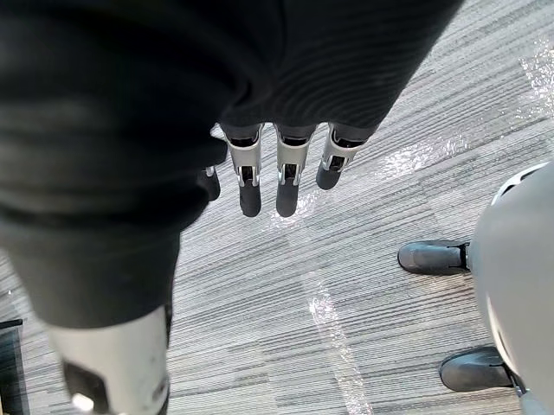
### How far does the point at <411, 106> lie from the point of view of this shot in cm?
about 51.7 centimetres

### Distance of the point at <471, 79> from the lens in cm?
about 48.1 centimetres

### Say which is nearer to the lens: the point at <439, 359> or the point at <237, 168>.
the point at <237, 168>

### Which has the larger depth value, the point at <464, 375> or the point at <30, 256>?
the point at <464, 375>

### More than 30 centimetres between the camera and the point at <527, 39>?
yes

